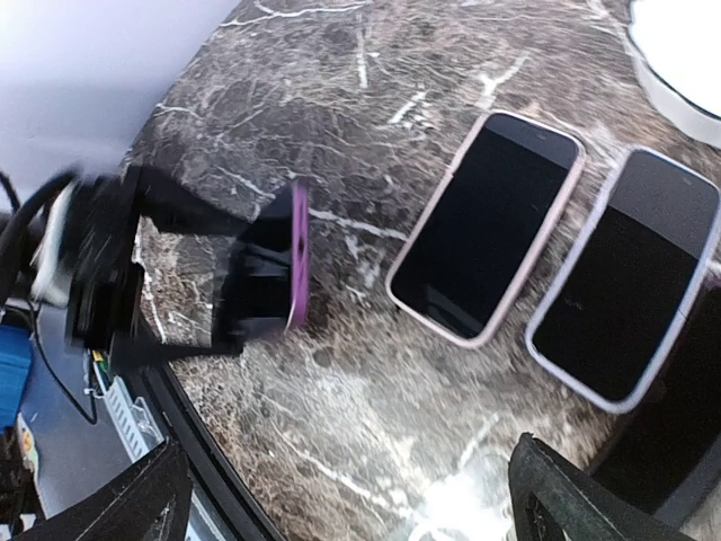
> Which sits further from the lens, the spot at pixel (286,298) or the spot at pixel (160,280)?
the spot at pixel (160,280)
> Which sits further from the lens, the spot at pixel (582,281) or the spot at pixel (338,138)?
the spot at pixel (338,138)
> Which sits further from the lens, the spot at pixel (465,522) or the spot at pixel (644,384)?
the spot at pixel (465,522)
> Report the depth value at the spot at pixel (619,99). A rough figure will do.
207 mm
